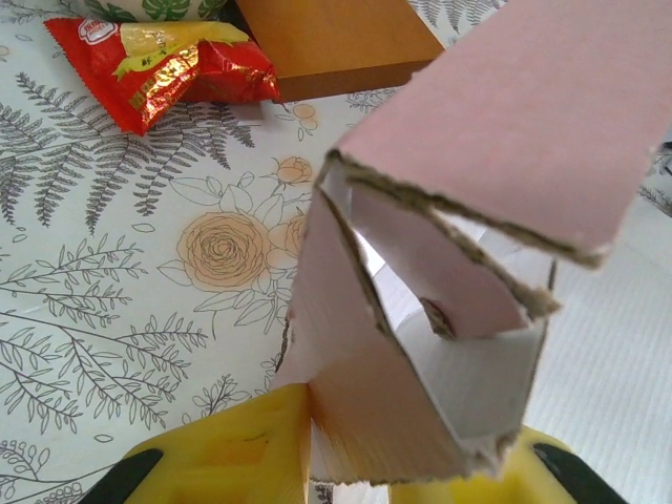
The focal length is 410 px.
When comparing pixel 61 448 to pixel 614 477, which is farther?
pixel 614 477

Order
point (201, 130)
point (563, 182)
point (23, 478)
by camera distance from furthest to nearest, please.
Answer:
1. point (201, 130)
2. point (23, 478)
3. point (563, 182)

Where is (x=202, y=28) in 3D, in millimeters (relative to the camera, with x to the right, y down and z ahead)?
(-69, -112, 204)

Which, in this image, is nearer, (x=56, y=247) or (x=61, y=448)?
(x=61, y=448)

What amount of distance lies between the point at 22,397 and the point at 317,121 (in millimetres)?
183

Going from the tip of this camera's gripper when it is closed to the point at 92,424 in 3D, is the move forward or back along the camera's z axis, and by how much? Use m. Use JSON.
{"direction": "forward", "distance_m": 0.046}

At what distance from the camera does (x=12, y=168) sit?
178mm

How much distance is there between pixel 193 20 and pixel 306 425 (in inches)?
8.31

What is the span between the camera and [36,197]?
0.174 m

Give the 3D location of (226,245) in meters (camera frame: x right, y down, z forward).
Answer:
(-0.051, -0.003, 0.184)

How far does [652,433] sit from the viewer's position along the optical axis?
186 millimetres

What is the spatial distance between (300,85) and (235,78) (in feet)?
0.155

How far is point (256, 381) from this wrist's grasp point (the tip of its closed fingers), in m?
0.075

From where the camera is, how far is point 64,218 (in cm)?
17.2

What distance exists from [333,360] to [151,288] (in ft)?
0.394

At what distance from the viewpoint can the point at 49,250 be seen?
165 millimetres

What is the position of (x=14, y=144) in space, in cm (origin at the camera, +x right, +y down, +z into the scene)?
(-14.8, -4.9, 18.4)

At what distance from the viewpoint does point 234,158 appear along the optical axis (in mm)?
208

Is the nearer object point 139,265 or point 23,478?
point 23,478

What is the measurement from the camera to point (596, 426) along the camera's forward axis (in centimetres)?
18.1

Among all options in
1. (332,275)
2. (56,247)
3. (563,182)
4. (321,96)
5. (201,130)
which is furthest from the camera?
(321,96)

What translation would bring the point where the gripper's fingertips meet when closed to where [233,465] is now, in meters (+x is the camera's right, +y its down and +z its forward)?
(-0.018, -0.002, -0.032)

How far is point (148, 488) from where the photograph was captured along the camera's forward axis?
0.181 ft

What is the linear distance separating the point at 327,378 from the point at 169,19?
0.207 m

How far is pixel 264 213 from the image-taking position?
0.642ft

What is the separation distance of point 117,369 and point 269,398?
96 millimetres

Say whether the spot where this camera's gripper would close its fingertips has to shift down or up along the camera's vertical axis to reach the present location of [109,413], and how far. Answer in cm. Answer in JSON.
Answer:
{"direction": "down", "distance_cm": 2.2}
